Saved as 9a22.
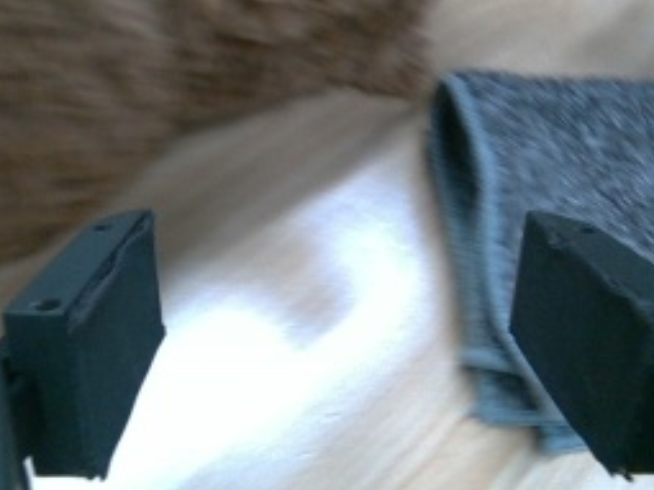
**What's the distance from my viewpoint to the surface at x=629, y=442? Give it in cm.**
7.8

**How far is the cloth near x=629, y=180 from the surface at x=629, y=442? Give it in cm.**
16.5

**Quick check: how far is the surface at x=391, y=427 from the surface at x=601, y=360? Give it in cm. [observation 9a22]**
9.2

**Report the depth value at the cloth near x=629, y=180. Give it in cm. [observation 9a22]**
21.7

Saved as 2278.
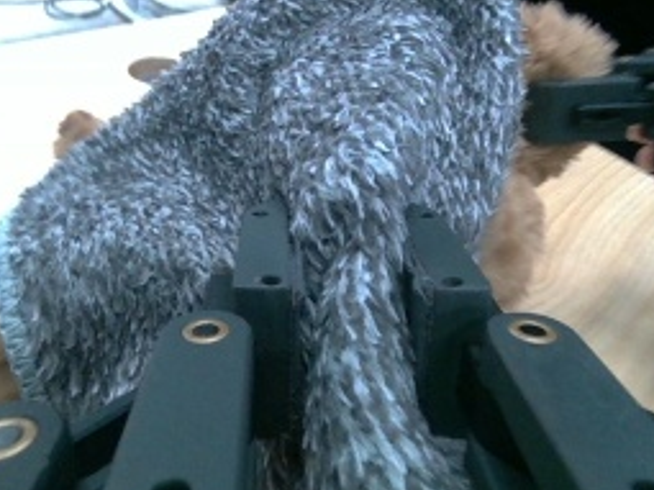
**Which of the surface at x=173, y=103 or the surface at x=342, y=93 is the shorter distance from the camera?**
surface at x=342, y=93

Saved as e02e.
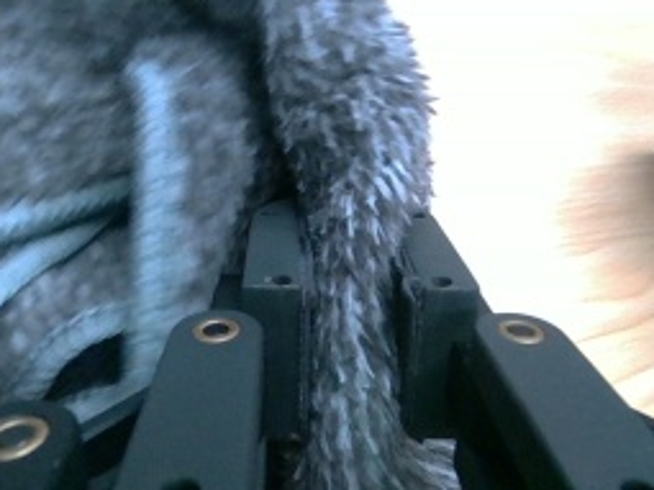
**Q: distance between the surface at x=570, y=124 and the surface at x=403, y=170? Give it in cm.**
12.5

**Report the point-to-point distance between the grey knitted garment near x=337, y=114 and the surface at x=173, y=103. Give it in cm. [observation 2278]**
5.4

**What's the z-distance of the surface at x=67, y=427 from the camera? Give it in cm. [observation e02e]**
5.8

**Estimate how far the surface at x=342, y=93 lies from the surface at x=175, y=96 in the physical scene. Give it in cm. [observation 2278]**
5.2

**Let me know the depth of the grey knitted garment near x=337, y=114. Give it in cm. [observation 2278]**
10.7

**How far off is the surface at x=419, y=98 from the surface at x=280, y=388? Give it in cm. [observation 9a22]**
14.5

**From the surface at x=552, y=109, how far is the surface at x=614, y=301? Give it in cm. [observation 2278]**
14.8

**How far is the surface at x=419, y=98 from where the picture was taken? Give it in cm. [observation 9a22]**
24.8

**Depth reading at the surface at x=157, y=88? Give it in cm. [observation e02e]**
10.6

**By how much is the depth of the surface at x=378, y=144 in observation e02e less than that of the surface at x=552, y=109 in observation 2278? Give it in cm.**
13.4

